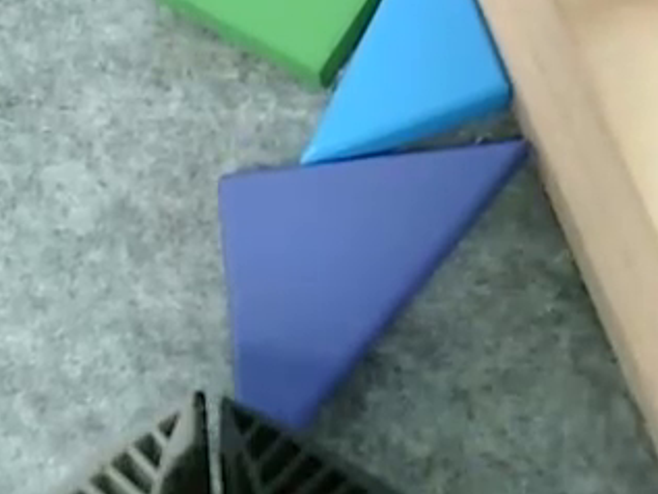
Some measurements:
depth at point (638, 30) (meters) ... 0.15
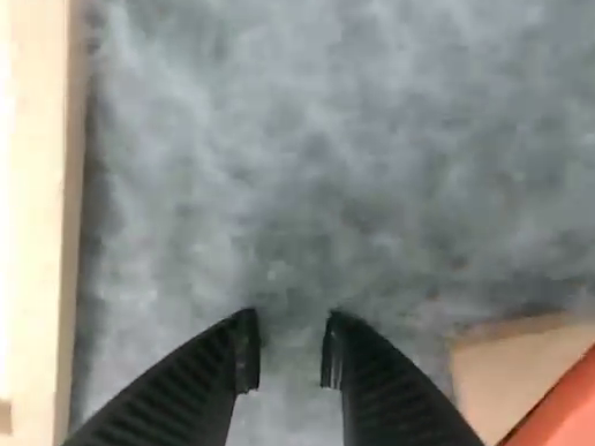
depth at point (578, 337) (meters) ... 0.11
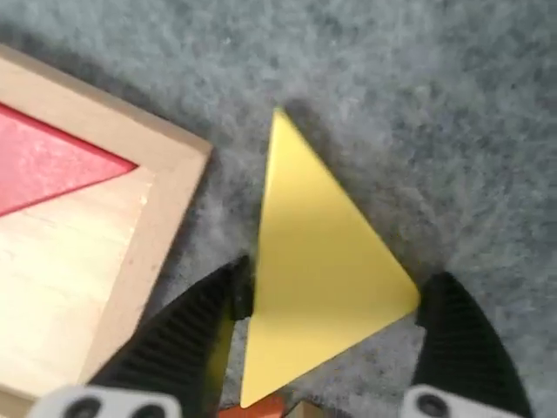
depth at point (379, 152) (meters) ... 0.10
